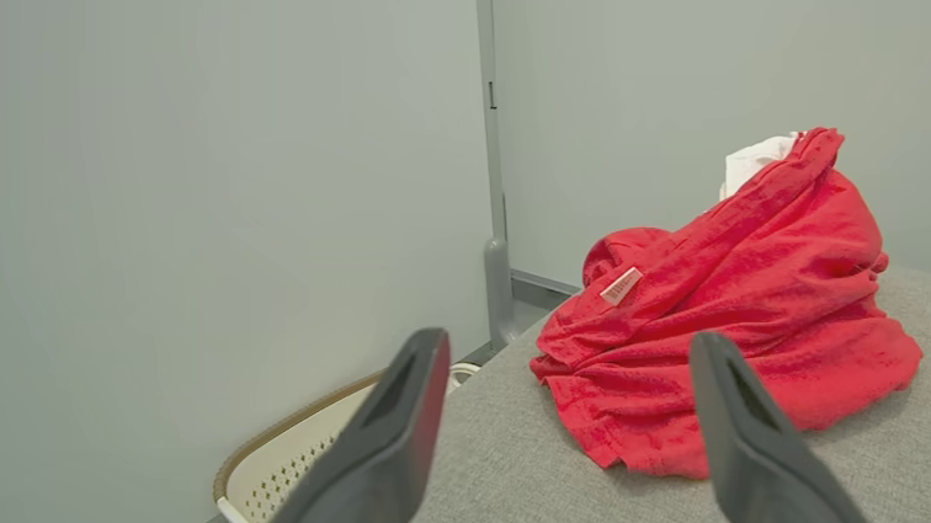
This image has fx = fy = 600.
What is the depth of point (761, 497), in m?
0.076
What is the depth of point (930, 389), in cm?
34.9
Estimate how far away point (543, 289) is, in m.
1.154
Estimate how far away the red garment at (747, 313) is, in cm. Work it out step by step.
Physical size ≈ 21.1 cm
Edges: (557, 409), (879, 248)
Size in pixels = sqrt((879 - 557)^2 + (409 - 248)^2) = 360 px
Depth = focal length * physical size / size in pixels = 600 * 21.1 / 360 = 35.2 cm
